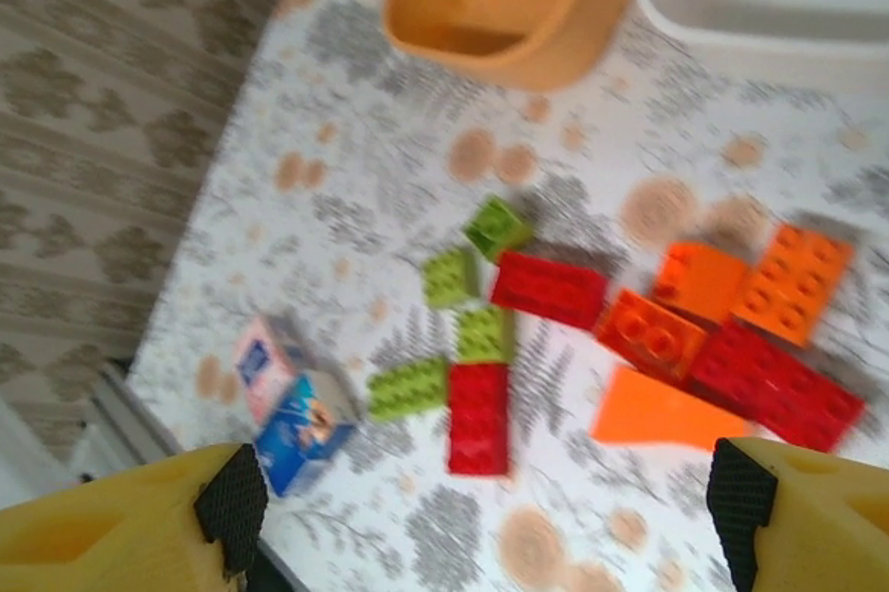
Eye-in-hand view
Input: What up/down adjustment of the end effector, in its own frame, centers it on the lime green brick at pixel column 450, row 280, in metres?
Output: down 0.108 m
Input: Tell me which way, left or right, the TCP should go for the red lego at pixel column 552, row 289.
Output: right
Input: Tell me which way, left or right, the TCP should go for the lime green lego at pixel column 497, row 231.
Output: right
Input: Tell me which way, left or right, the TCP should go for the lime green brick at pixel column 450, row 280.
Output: left
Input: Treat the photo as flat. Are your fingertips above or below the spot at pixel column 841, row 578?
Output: above
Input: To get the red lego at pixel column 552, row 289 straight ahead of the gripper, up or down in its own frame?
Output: down
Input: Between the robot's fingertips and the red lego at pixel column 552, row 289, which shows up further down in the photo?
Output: the robot's fingertips
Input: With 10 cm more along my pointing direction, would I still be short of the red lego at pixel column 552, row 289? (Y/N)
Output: Y
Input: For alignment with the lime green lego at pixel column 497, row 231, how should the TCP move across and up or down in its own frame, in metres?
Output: right 0.011 m / down 0.074 m
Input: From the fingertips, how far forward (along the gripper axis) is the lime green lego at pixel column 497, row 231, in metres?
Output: around 0.259 m
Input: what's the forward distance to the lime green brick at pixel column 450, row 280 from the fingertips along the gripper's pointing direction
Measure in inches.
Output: around 10.2 in
